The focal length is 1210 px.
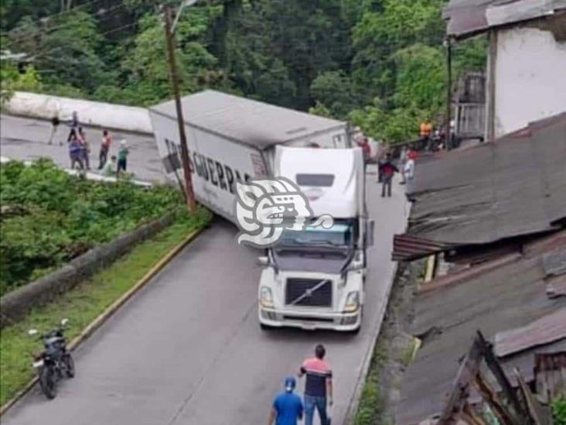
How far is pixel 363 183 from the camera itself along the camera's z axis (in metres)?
23.2

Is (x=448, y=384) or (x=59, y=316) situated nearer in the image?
(x=448, y=384)

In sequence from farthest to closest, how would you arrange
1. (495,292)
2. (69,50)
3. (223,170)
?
(69,50) > (223,170) > (495,292)

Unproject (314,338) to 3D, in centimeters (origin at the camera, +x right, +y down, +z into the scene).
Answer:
(56, 224, 2155)

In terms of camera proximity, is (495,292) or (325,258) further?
(325,258)

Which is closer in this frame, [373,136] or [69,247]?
[69,247]

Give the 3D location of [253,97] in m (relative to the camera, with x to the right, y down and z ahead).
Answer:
(-1.23, -4.74, 49.88)

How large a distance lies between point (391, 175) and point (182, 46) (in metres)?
15.0

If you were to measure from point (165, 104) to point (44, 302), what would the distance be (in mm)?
9378

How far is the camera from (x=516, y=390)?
8586mm

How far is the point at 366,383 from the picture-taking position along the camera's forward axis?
19.3 meters

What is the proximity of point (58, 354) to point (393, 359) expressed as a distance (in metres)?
5.70

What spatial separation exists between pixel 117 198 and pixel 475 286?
75.8 ft

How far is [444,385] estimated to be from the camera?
9359 mm

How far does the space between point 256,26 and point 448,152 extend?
109 ft

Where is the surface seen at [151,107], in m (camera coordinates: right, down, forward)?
(-3.59, -2.84, 32.97)

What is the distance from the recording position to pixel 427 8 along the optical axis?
48312 millimetres

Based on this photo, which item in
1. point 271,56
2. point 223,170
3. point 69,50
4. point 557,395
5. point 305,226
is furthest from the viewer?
point 271,56

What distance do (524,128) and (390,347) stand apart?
5.79 meters

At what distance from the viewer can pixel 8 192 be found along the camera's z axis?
111ft

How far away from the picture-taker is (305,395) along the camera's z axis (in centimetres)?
1694

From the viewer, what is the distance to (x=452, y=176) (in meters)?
15.3

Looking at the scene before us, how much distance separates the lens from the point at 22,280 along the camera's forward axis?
28266mm
